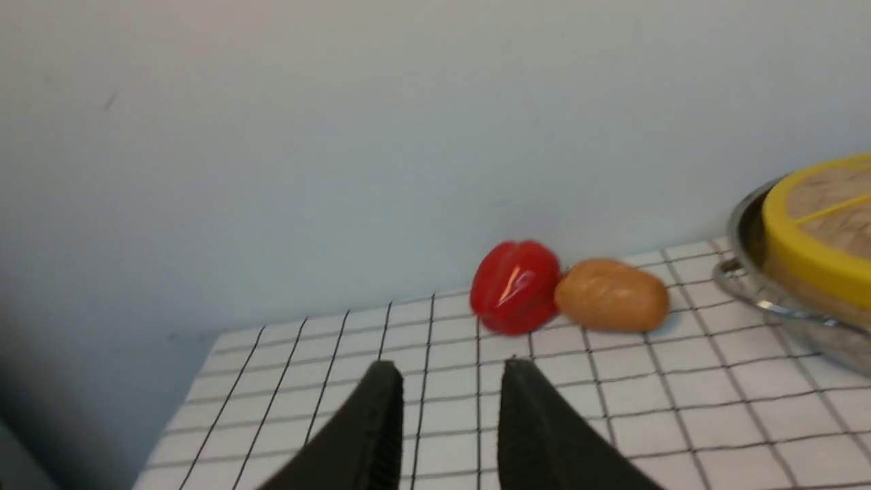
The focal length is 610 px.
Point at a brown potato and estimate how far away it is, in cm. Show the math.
Location: (609, 295)
Edge pixels: (556, 289), (669, 300)
Size in pixels = √((669 − 556)² + (300 − 289)²) = 114 px
Real size ≈ 9.0 cm
Distance = focal length × real size ÷ size in pixels = 610 × 9.0 ÷ 114 = 48.2 cm
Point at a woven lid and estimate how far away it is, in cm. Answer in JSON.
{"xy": [818, 201], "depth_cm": 46.8}
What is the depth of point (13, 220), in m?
0.613
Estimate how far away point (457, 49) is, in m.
0.535
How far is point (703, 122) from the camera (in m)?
0.567
